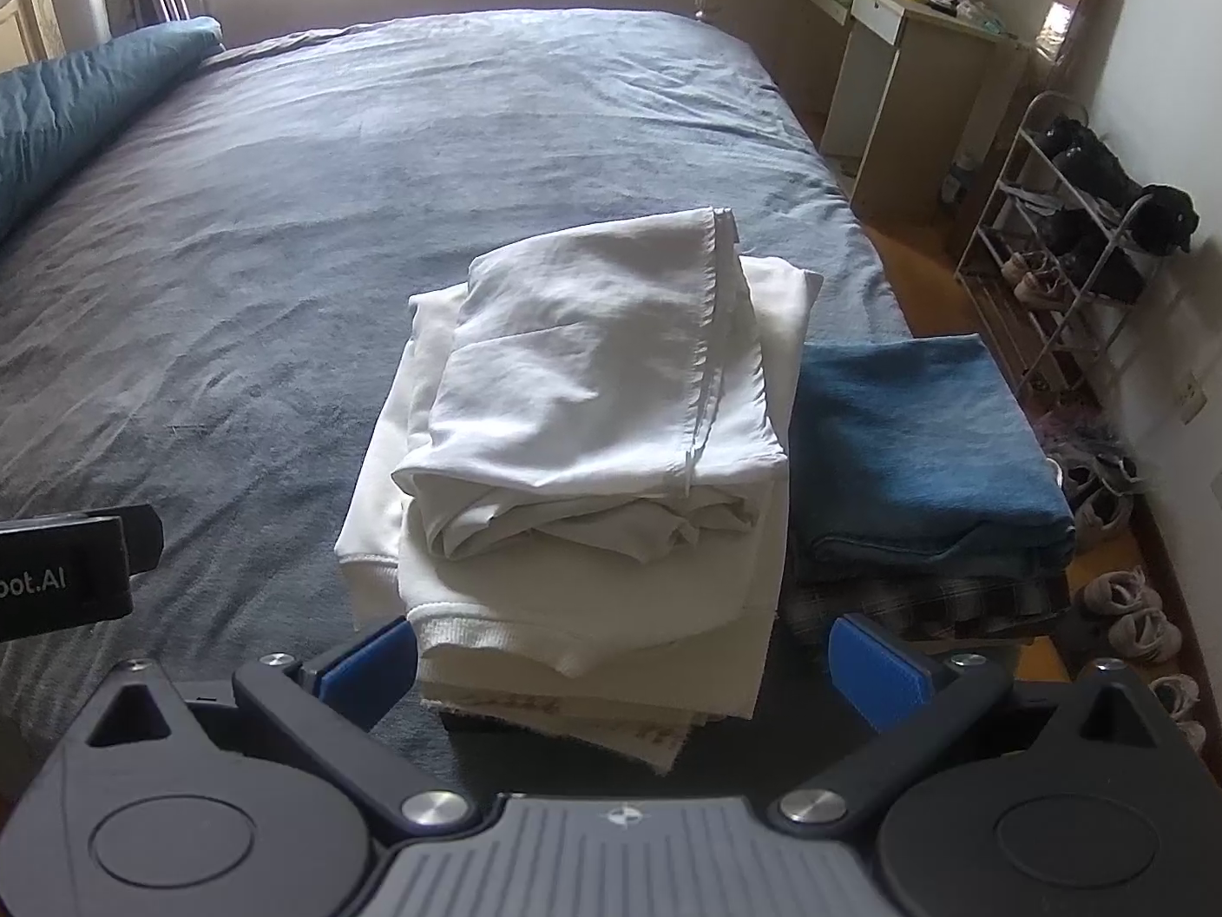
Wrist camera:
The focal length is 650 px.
Q1. I'm wondering whether the white garment near <594, 398> is less wide than 0.5 metres.
[A] No [B] Yes
A1. B

Q2. Where along the depth axis is the shoe rack, counting from the camera?
[A] 1.258 metres [B] 0.700 metres
A2. A

Q3. What's the depth of the white garment near <594, 398> in this frame?
[A] 0.338 metres [B] 0.581 metres
A3. A

Q4. What depth would a depth sensor at the camera report for the blue garment near <917, 464>?
[A] 0.249 metres [B] 0.075 metres [C] 0.137 metres [D] 0.454 metres
A4. D

